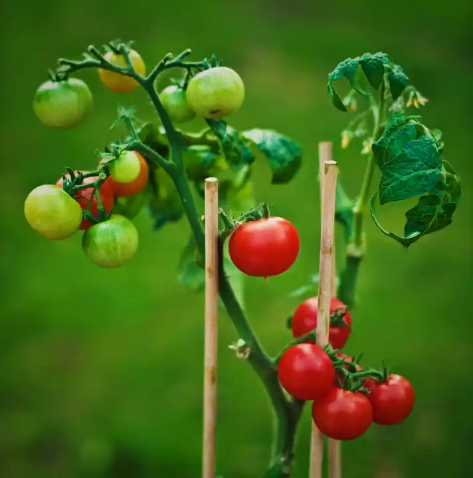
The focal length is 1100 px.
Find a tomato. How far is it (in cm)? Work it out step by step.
Position in the image: (264, 247)
Endpoints: (230, 253), (299, 239)
Size in the image = sqrt((299 - 230)^2 + (253 - 239)^2) = 70 px
True size ≈ 3.1 cm
Distance = focal length * true size / size in the image = 1100 * 3.1 / 70 = 48.7 cm
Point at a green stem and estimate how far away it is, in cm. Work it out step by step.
Position in the image: (359, 213)
Endpoints: (345, 303), (383, 81)
Size in the image = sqrt((383 - 345)^2 + (303 - 81)^2) = 225 px
True size ≈ 11.1 cm
Distance = focal length * true size / size in the image = 1100 * 11.1 / 225 = 54.3 cm
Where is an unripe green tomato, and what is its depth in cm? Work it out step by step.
Position in the image: (215, 92)
Endpoints: (187, 100), (244, 85)
Size in the image = sqrt((244 - 187)^2 + (100 - 85)^2) = 59 px
True size ≈ 2.6 cm
Distance = focal length * true size / size in the image = 1100 * 2.6 / 59 = 48.5 cm
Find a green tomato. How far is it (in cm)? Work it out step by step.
Position in the image: (62, 103)
Endpoints: (33, 109), (92, 97)
Size in the image = sqrt((92 - 33)^2 + (109 - 97)^2) = 60 px
True size ≈ 2.8 cm
Distance = focal length * true size / size in the image = 1100 * 2.8 / 60 = 51.3 cm
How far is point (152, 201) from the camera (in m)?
0.552
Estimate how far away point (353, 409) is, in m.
0.487
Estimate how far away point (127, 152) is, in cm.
47.8
